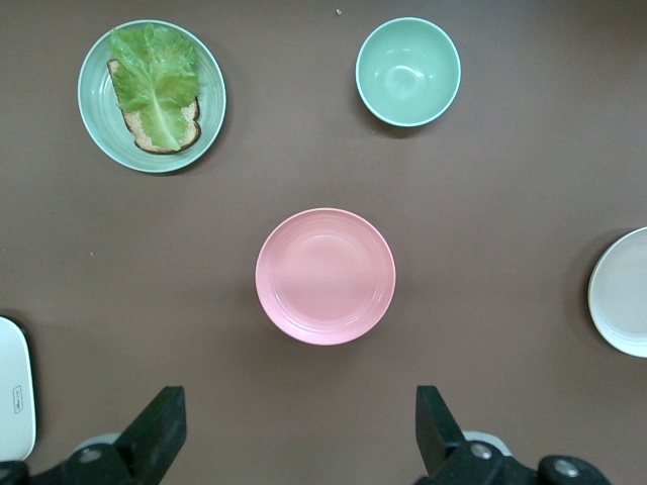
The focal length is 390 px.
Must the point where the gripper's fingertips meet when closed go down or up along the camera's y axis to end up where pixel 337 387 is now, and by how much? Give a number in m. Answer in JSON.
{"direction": "down", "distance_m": 0.153}

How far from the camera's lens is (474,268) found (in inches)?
22.77

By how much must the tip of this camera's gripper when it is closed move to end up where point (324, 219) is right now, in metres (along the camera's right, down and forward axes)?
(0.006, -0.101, 0.397)

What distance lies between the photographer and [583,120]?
554 millimetres

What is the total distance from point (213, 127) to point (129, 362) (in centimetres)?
37.4

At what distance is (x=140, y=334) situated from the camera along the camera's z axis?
588 mm

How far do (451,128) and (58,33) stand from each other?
0.562 m

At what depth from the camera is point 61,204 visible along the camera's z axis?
56.5 cm

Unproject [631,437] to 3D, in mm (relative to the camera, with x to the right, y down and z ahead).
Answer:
(476, 297, 608)

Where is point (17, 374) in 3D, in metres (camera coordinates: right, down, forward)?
(-0.450, 0.186, 0.565)

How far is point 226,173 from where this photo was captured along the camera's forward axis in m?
0.561

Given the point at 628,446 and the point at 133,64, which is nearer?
the point at 133,64

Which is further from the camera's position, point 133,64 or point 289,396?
point 289,396

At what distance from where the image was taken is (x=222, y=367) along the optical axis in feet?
1.952

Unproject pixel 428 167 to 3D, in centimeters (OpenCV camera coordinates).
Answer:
(14.5, -11.4, 56.1)

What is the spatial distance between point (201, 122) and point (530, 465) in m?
0.718

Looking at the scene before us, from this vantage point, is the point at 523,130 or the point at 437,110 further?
the point at 523,130

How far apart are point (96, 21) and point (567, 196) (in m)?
0.709

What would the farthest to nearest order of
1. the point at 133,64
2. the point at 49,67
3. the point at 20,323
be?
the point at 20,323
the point at 49,67
the point at 133,64

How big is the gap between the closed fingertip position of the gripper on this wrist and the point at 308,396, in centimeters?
46.9

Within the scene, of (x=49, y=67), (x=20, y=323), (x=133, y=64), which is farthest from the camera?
(x=20, y=323)

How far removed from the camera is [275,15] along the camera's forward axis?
53.5 centimetres

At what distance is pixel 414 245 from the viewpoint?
1.885 feet

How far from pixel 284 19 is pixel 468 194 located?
0.356m

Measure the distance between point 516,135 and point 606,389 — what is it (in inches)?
16.31

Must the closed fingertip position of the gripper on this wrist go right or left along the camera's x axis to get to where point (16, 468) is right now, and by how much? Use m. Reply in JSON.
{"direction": "left", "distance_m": 0.068}

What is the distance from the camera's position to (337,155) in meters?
0.558
